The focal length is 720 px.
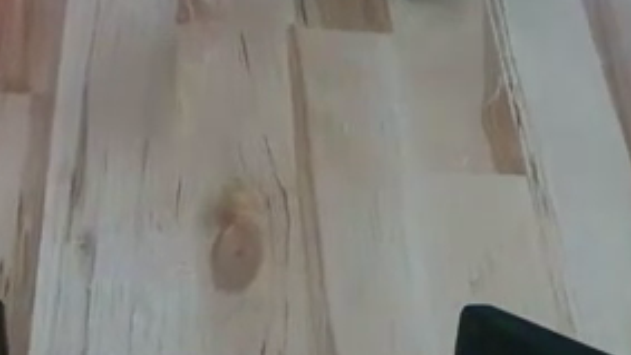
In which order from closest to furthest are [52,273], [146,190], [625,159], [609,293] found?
[52,273]
[146,190]
[609,293]
[625,159]

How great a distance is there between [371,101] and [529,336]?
0.198 m

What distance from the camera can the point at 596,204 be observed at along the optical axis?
0.959ft

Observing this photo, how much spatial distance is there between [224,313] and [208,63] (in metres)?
0.101

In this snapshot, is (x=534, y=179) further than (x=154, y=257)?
Yes

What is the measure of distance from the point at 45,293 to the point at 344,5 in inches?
6.78

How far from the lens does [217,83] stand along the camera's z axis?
276 mm

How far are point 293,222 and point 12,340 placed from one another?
102 millimetres

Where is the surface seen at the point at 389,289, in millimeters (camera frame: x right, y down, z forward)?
(24, 38, 252)

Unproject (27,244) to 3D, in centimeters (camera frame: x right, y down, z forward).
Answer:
(-9.4, 2.2, 22.4)

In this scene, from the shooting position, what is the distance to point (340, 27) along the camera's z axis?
1.001 feet

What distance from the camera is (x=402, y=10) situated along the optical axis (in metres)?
0.319

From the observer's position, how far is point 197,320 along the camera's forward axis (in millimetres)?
227

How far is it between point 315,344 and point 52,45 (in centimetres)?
14.8

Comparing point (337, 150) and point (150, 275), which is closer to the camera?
point (150, 275)

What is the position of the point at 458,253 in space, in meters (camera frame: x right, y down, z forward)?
(0.048, 0.027, 0.266)

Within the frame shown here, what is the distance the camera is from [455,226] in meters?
0.271

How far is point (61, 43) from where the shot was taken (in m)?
0.267

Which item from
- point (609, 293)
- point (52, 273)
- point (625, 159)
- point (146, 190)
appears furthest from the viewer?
point (625, 159)

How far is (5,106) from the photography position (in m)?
0.247

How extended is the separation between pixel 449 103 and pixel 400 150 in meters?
0.032

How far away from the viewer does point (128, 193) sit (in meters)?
0.243

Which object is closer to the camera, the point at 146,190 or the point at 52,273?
the point at 52,273
